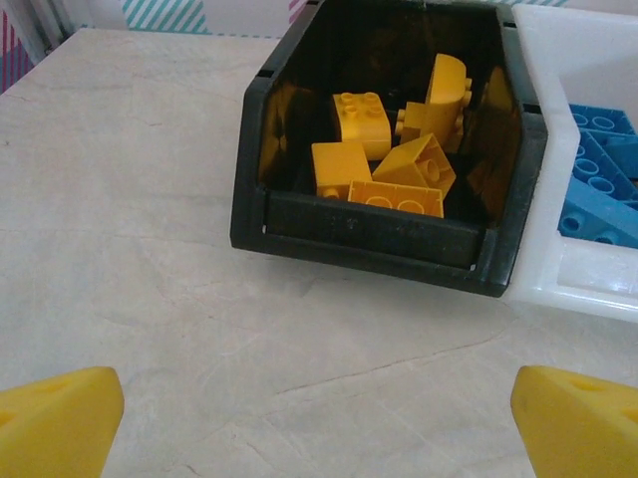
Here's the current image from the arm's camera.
Q: Operator check: the black bin at (x=380, y=235) left or right of TCP? Tell me briefly.
A: Right.
Q: If the gripper were to line up with the white bin at (x=588, y=285), would it shift left or right? Answer in a sentence.
A: Pretty sure it's right.
Q: Give the vertical distance between the gripper's pointing direction and the black bin at (x=380, y=235) in the hand-mounted camera view. Report lengths in centimetres. Answer in a sentence.
A: Moving 0.1 cm up aligns it.
Q: Camera-to-white bin at (x=588, y=285) range? Report lengths in centimetres. Tell me briefly.
A: Around 15.3 cm.
